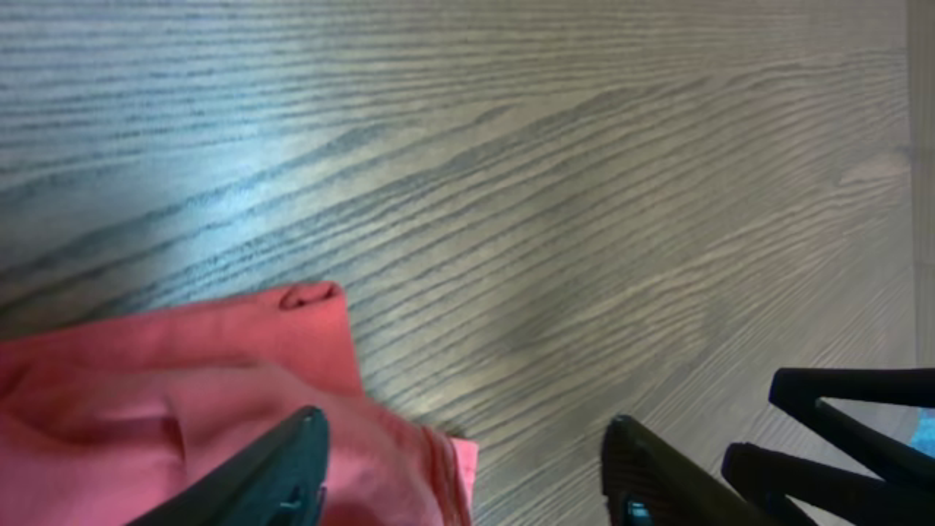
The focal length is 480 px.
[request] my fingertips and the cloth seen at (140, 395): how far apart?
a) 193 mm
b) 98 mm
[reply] b) 98 mm
